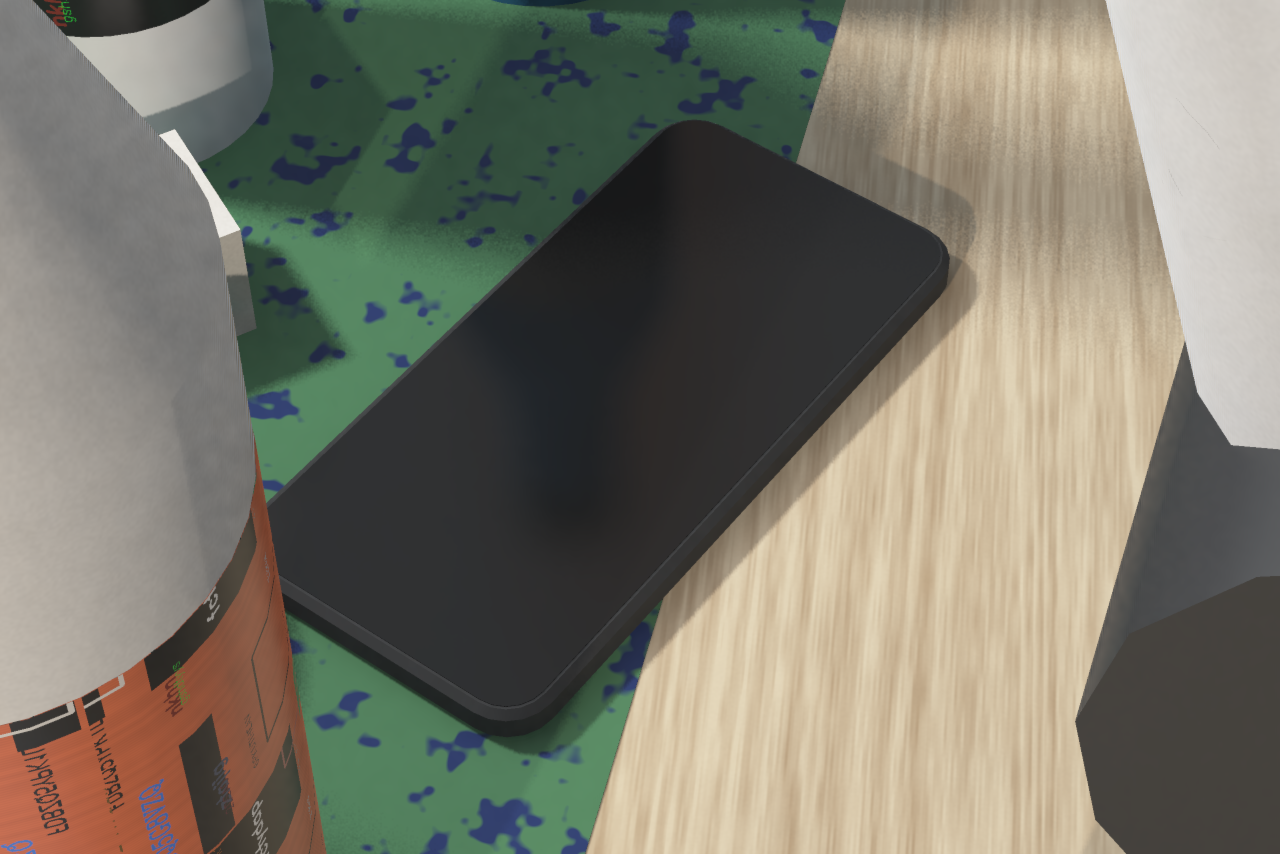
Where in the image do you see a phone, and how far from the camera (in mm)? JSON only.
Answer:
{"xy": [597, 423], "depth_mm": 556}

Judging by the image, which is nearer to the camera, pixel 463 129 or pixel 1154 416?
pixel 1154 416

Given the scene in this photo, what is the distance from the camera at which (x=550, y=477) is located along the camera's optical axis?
54.7cm

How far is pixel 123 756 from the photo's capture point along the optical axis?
35.6 cm

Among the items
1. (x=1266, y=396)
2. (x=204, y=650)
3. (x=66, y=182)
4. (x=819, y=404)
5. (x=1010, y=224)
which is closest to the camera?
(x=1266, y=396)

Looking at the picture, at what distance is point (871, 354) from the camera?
56.8 centimetres

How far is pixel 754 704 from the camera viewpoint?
0.523 metres

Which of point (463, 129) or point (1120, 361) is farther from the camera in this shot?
point (463, 129)

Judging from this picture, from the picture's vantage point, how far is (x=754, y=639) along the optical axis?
533 millimetres

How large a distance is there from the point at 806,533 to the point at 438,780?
0.087 m

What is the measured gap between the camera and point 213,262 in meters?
0.336

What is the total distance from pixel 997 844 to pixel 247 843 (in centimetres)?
16.2

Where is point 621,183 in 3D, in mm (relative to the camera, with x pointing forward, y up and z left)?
(597, 50, 4)

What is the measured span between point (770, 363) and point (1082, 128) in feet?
0.333

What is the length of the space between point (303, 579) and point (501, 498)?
4.0 cm

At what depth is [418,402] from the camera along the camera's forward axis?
55.9 cm

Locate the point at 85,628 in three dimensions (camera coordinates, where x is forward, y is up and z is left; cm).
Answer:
(33.5, -2.3, 6.4)

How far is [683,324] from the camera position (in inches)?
22.51
